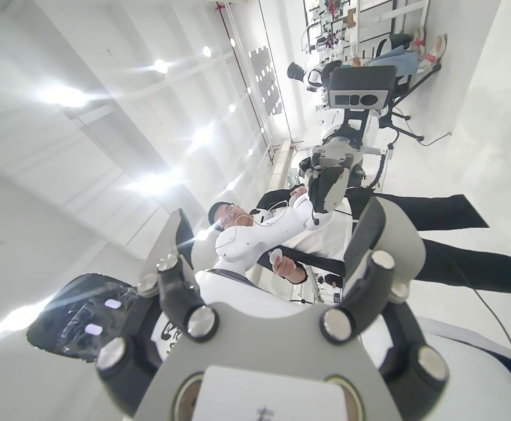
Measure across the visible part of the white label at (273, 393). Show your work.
True size ≈ 3.7 cm
Endpoints: (199, 393), (343, 393)
Size in pixels = 343 - 199 = 144 px
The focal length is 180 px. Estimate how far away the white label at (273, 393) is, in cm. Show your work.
Distance = focal length × true size / size in pixels = 180 × 3.7 / 144 = 4.6 cm
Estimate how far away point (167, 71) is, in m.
4.202
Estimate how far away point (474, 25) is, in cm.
115.9
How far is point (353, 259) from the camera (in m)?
0.084
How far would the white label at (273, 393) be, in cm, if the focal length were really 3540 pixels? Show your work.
Distance = focal length × true size / size in pixels = 3540 × 3.7 / 144 = 91.0 cm
